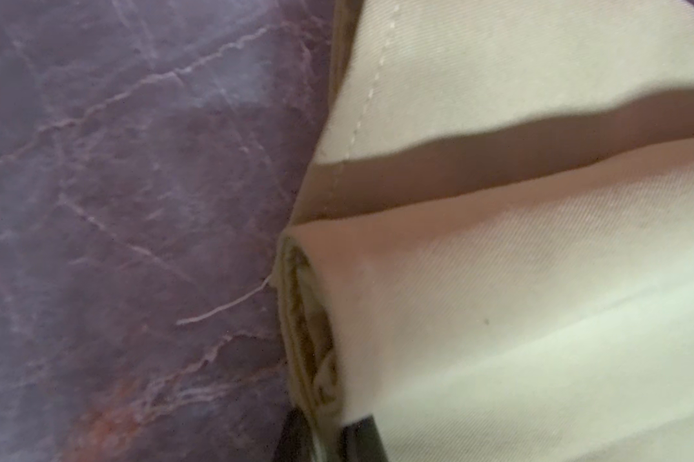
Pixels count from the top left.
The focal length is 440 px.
What translation, sideways and vertical only, points the jaws at the cloth at [583, 199]? -> Right by 5.2 cm, up by 4.6 cm.
find the forward offset of the cloth at [583, 199] from the fingertips along the approach axis -> Around 1.5 cm.
